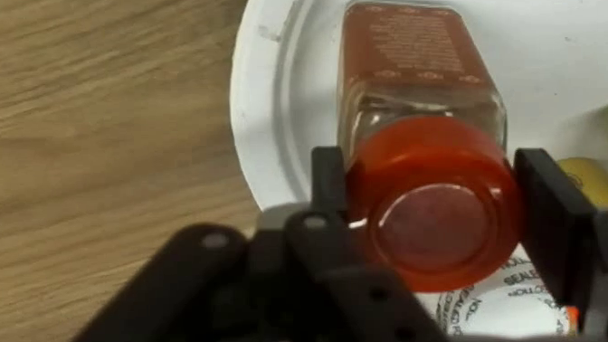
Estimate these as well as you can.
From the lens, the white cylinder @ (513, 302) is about 20 centimetres away.
